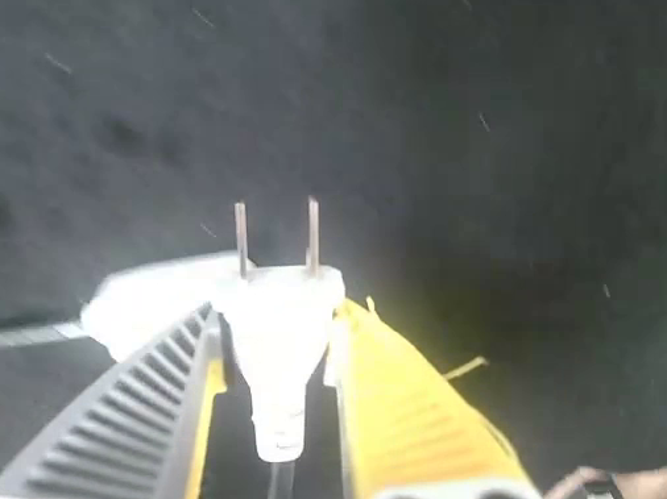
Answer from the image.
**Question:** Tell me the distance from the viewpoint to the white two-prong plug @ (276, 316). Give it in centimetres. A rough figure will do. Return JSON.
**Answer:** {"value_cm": 12}

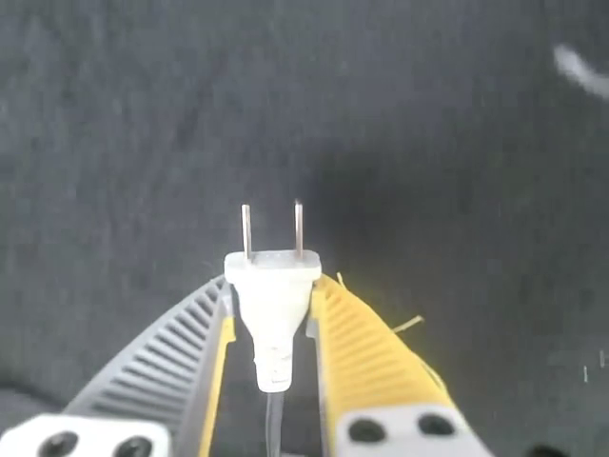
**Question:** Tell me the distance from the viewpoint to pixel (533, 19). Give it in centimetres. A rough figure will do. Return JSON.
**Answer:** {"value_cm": 11}

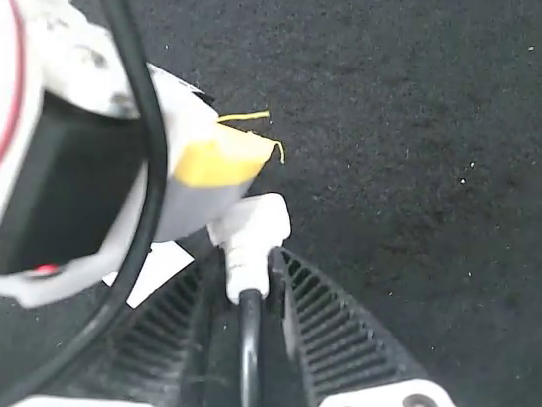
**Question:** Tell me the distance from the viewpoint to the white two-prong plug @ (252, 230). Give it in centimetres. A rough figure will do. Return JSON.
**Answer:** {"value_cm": 13}

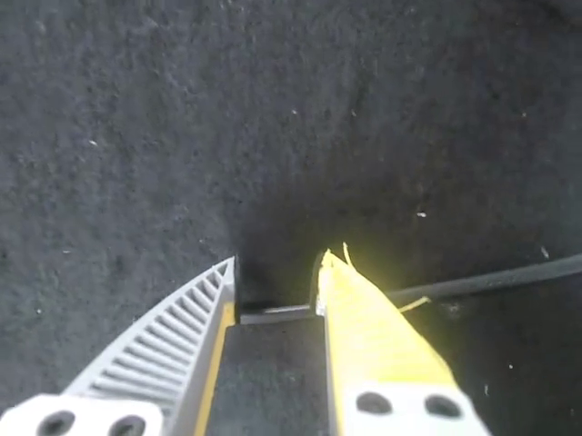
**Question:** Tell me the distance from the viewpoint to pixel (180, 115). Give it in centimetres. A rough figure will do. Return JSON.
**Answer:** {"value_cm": 11}

